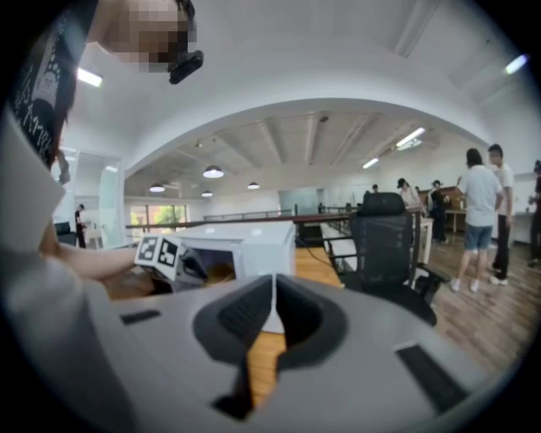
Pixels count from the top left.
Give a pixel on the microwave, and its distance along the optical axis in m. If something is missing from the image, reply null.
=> [246, 245], 0.25 m
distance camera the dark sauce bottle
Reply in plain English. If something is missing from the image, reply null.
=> null
